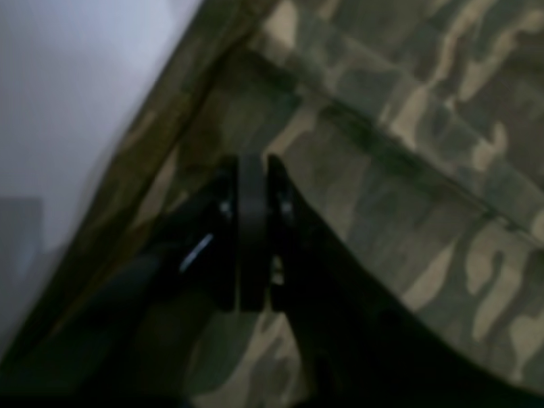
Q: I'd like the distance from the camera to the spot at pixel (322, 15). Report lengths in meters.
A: The camera is 0.130 m from the spot at pixel (322, 15).
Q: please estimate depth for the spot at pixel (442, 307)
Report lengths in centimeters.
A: Its depth is about 14.1 cm.
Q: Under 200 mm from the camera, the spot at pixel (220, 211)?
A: yes
